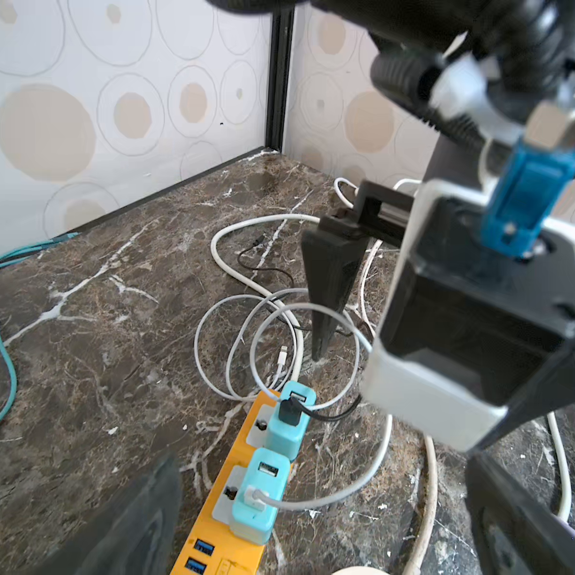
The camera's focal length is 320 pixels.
When the gripper slides sideways to push the orange power strip, which side of the gripper leads, right or left, from the camera's view?
(a) right (b) left
(b) left
With a left-right mirroring error, which side of the gripper would the orange power strip show up on in the camera image, right or left?
(a) right (b) left
(a) right
A curtain is raised over the photo from its bottom edge. Which of the teal plug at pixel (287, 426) or the orange power strip gets covered first?
(a) the teal plug (b) the orange power strip
(b) the orange power strip
Turn the image a quarter turn counterclockwise. Which of the orange power strip or the teal plug would then be further left?
(a) the orange power strip (b) the teal plug
(b) the teal plug
